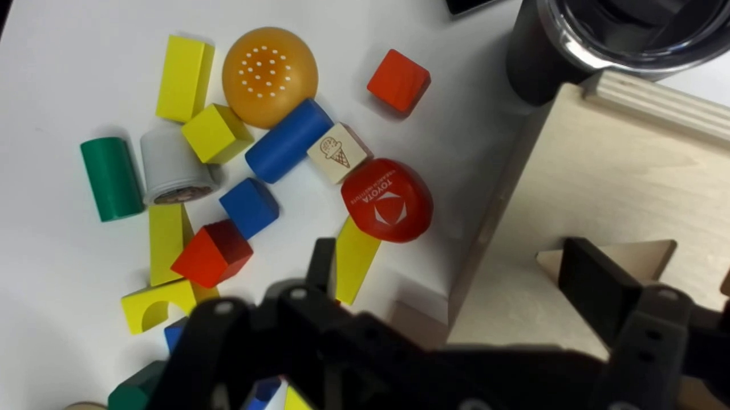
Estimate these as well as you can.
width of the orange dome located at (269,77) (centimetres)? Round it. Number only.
7
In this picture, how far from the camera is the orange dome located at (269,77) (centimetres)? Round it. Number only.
28
